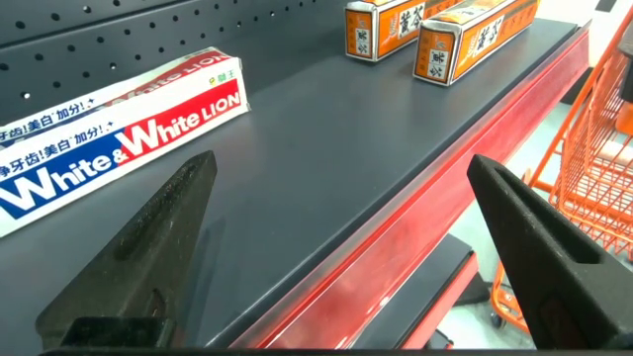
estimated 3D distance, the spot at pixel column 127, row 260 to the spot at pixel column 449, row 44 - 11.1 in
the spot at pixel column 159, row 255 z distance from camera - 3.2 in
the spot at pixel column 122, row 305 observed depth - 2.6 in
the spot at pixel column 122, row 305–the spot at pixel column 159, row 255 distance - 0.7 in
the spot at pixel column 170, row 200 distance from lens - 3.9 in
camera depth of the spot at pixel column 154, row 283 - 3.1 in
